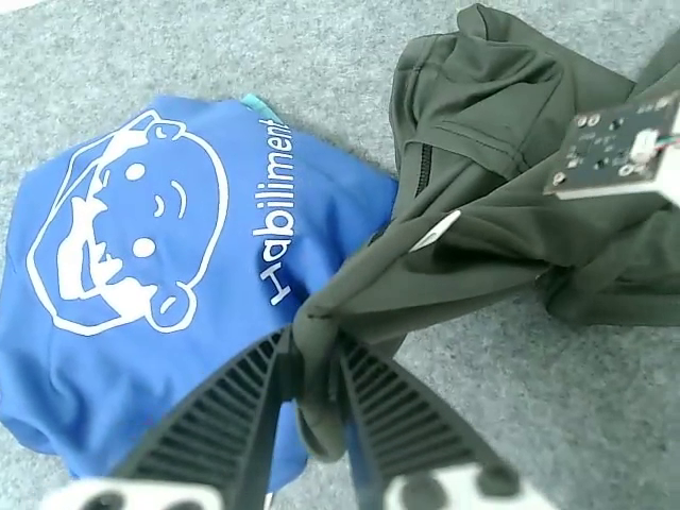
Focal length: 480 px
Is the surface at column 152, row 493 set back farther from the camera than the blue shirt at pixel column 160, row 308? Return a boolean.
False
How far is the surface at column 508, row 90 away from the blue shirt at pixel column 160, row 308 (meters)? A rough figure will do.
0.21 m or so.
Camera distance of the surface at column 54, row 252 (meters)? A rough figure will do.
Roughly 0.26 m from the viewpoint.
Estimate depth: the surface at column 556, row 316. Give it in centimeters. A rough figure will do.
Looks like 26 cm.
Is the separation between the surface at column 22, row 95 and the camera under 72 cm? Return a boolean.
True
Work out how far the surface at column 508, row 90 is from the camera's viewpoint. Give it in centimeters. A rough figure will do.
The depth is 25 cm.
